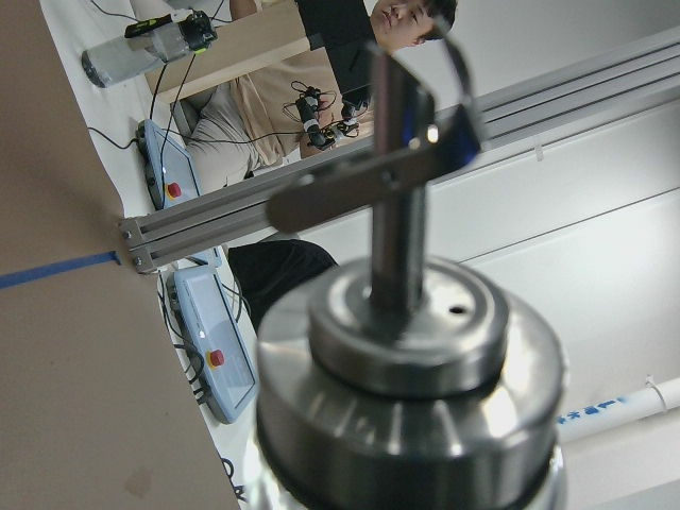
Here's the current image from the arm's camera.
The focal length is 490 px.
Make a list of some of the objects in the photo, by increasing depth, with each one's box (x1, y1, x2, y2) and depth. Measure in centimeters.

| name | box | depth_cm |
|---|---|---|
| aluminum extrusion bar | [121, 27, 680, 272] | 54.2 |
| clear plastic bottle | [81, 12, 217, 88] | 87.5 |
| wooden board | [147, 0, 310, 103] | 117.9 |

